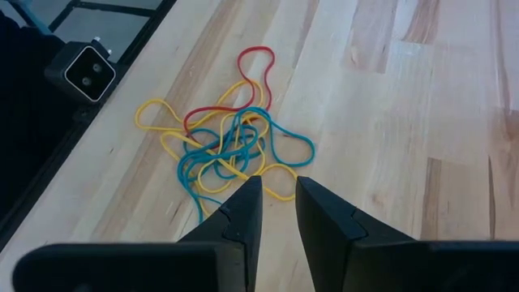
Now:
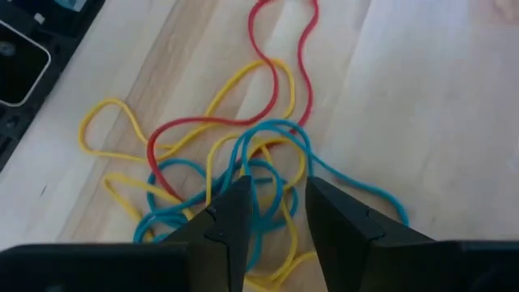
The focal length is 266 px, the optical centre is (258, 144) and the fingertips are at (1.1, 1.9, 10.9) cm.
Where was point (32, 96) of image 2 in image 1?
[103, 97]
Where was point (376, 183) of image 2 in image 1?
[302, 133]
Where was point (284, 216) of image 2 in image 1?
[260, 150]
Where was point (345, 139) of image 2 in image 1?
[287, 115]
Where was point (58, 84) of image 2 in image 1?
[115, 92]
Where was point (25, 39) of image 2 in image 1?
[105, 62]
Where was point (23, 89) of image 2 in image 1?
[99, 92]
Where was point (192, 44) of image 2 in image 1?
[205, 72]
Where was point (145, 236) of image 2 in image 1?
[184, 166]
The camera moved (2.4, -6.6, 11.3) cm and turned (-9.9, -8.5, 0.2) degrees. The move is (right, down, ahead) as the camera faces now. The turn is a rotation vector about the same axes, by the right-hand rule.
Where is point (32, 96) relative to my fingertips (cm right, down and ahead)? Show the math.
Same point in image 1: (103, 97)
Lens distortion: small
With the camera's turn undone = (103, 97) rotated by (9.9, 8.5, -0.2) degrees = (146, 53)
Shift in x = 146 - 32 = 114 px
Pixels from centre = 146 - 258 = -112 px
Depth = (focal length * move right - pixels from centre * move ahead) / shift = (266 * 2.4 - (-112) * 11.3) / 114 = (638.4 - (-1265.6)) / 114 = 1904 / 114 = 16.7 cm
Right of the camera: about -14.4 cm
Down from the camera: about -3.0 cm
From the fingertips = (right, down, depth) - fingertips = (-14.4, -3.0, 16.7) - (1.1, 1.9, 10.9) = (-15.5, -4.9, 5.8) cm
If I closed now, would that point be between the fingertips? no
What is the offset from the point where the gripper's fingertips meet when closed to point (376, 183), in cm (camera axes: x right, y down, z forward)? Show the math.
Same point in image 1: (302, 133)
Lens distortion: small
With the camera's turn undone = (302, 133) rotated by (9.9, 8.5, -0.2) degrees = (345, 85)
Shift in y = 85 - 183 = -98 px
Pixels from centre = 85 - 144 = -59 px
Depth = (focal length * move down - pixels from centre * move ahead) / shift = (266 * (-6.6) - (-59) * 11.3) / (-98) = (-1755.6 - (-666.7)) / (-98) = -1088.9 / (-98) = 11.1 cm
Right of the camera = (x - centre x) * depth / focal length = (376 - 258) * 11.1 / 266 = 4.9 cm
Down from the camera = (y - centre y) * depth / focal length = (183 - 144) * 11.1 / 266 = 1.6 cm
From the fingertips = (right, down, depth) - fingertips = (4.9, 1.6, 11.1) - (1.1, 1.9, 10.9) = (3.8, -0.3, 0.2) cm
If I closed now, would that point be between the fingertips? maybe
